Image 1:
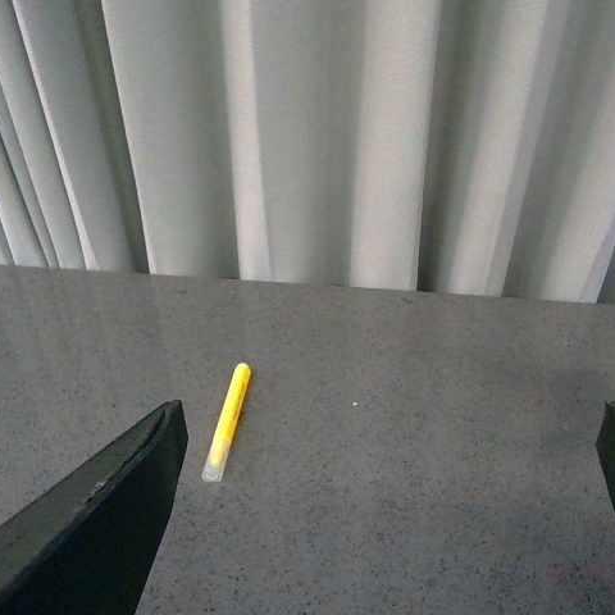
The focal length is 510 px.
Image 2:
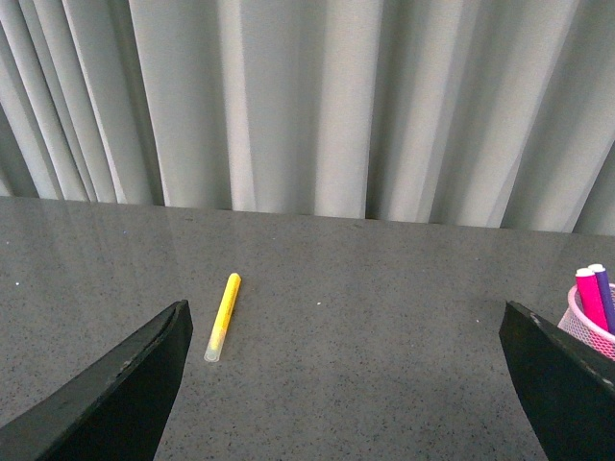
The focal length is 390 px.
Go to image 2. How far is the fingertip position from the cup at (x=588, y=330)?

It's 0.348 metres.

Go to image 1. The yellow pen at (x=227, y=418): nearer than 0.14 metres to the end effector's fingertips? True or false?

False.

